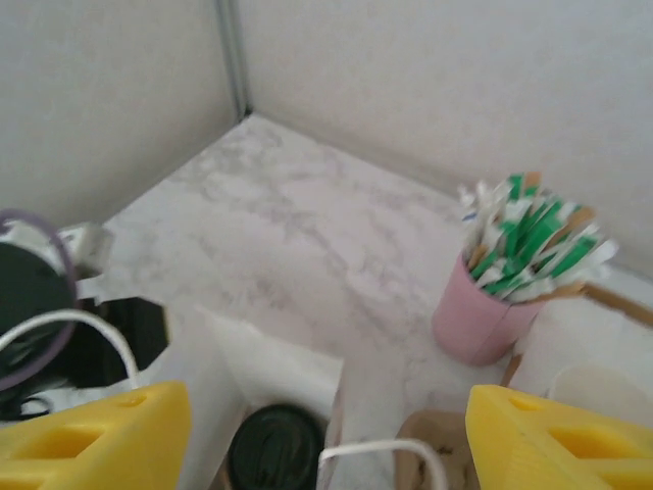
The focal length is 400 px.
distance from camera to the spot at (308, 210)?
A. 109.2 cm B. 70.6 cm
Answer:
B
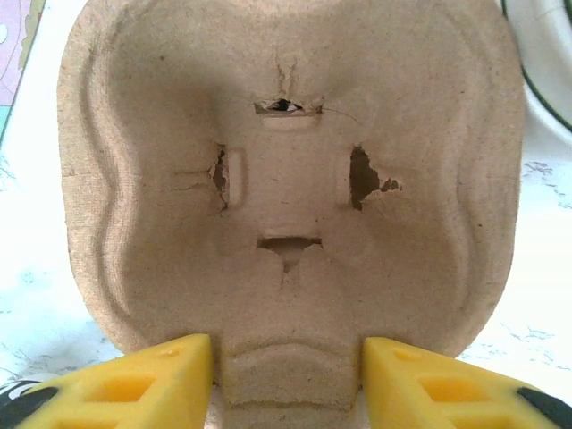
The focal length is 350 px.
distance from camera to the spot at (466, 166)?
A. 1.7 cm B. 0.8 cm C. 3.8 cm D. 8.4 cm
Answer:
D
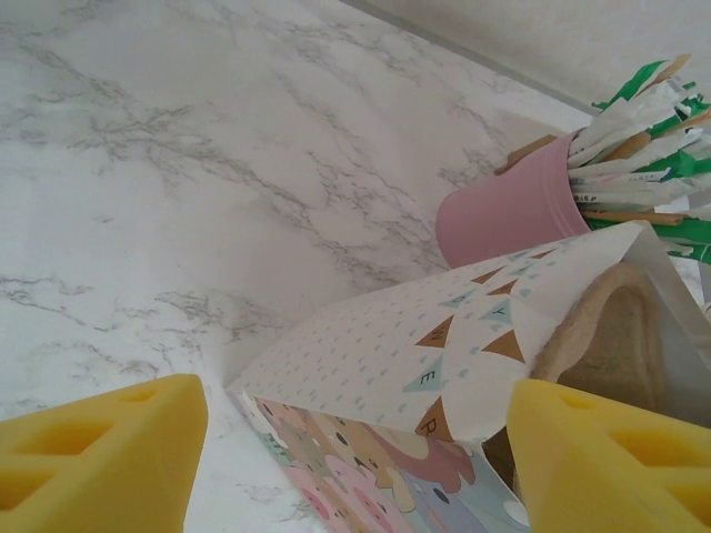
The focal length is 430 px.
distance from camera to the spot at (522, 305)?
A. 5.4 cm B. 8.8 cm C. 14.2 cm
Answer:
C
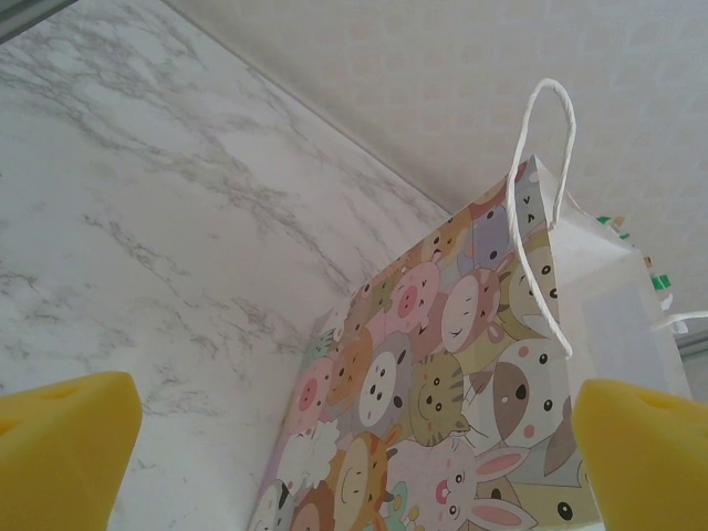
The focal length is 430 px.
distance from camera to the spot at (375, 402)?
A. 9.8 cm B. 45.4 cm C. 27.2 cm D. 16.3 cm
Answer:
C
